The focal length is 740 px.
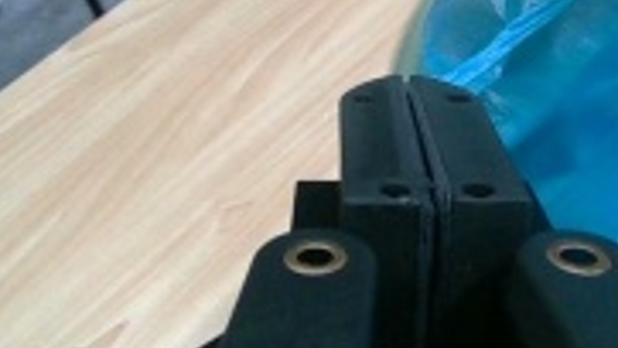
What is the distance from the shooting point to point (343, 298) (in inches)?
2.77

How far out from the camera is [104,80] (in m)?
0.46

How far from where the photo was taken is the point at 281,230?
14.78 inches

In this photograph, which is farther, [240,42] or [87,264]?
[240,42]

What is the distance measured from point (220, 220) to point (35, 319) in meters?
0.10

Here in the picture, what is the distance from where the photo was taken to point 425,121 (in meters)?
0.10

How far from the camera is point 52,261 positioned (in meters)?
0.40

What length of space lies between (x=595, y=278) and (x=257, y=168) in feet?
1.09

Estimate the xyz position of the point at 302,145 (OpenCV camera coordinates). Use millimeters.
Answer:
(-3, -16, 403)

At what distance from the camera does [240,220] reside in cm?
38.5

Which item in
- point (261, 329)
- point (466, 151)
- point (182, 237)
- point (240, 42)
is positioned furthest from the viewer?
point (240, 42)

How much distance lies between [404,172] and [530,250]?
1.8cm

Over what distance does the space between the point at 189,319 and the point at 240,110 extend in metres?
0.12

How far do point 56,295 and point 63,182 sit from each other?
7.0 cm

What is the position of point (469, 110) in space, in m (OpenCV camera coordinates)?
(0.024, -0.010, 0.111)

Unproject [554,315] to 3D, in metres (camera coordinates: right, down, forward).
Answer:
(0.022, 0.013, 0.067)

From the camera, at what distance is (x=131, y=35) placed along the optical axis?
1.581 feet

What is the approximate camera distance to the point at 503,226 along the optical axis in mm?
81

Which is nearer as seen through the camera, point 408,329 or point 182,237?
point 408,329

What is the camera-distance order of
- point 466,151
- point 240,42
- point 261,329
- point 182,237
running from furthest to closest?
point 240,42 > point 182,237 > point 466,151 > point 261,329

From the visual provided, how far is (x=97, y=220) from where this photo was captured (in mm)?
405

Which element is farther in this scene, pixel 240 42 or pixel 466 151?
pixel 240 42
